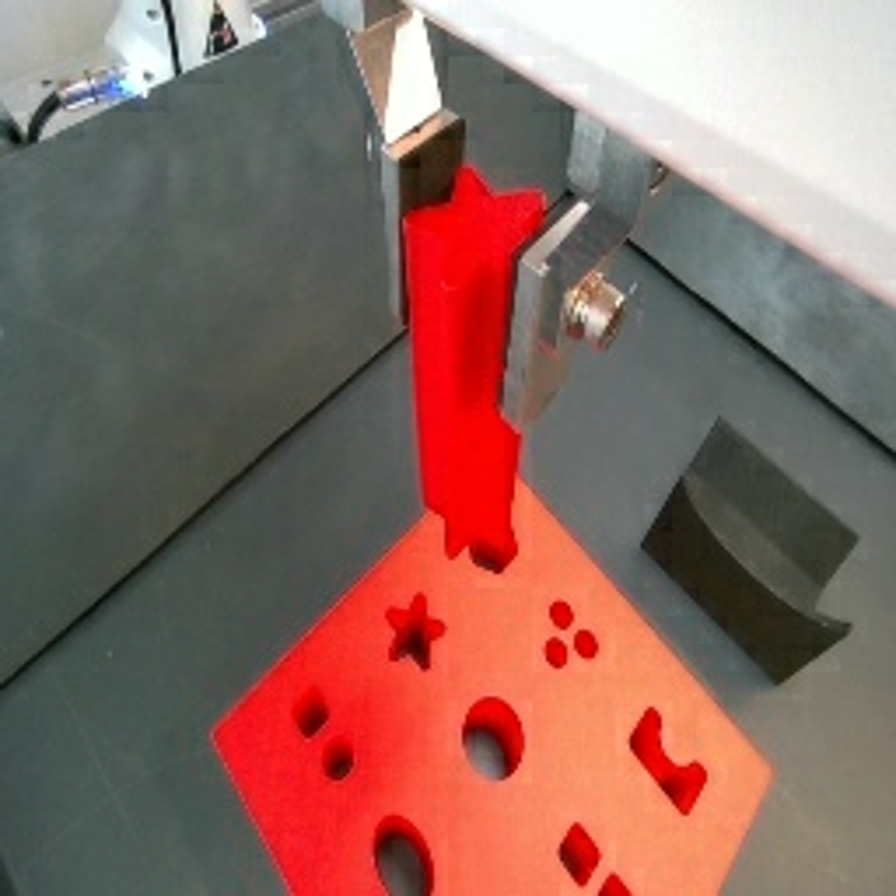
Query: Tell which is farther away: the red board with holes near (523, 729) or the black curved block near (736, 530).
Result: The black curved block
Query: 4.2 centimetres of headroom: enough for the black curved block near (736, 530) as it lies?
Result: Nope
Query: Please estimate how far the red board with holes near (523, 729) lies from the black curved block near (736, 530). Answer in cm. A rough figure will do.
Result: About 24 centimetres
